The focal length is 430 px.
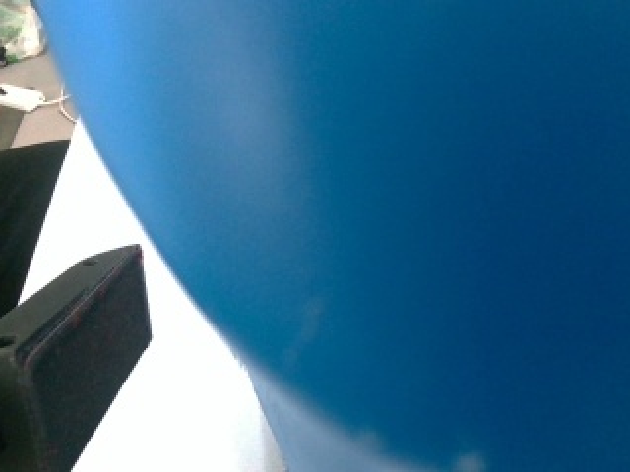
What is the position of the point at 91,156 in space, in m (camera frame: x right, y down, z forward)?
(-0.140, -0.050, 0.265)

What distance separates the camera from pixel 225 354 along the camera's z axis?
17.6 cm

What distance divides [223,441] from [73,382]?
0.100 m

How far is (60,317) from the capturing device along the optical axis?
67mm

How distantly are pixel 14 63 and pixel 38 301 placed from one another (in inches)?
84.32

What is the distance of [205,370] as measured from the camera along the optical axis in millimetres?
171

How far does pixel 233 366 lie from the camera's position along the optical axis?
172mm

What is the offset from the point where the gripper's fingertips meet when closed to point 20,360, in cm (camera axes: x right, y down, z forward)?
(-4.8, 1.1, -5.4)

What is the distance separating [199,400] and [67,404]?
0.104m

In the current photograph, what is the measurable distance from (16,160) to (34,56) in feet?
5.798

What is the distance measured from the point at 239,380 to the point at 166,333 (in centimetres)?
4.0

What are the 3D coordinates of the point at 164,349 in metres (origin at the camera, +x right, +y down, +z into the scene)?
(-0.063, 0.048, 0.178)

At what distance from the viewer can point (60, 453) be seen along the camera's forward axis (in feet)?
0.211

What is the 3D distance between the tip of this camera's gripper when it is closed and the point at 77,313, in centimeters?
6.3

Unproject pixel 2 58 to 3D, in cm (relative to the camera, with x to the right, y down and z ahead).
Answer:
(-125.8, -71.9, 169.2)

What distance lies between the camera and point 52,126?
56.23 inches

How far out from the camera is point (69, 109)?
4.858 feet

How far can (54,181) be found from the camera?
1.250 feet

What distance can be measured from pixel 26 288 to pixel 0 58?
2005 mm

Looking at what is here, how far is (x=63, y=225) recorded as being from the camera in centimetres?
22.8
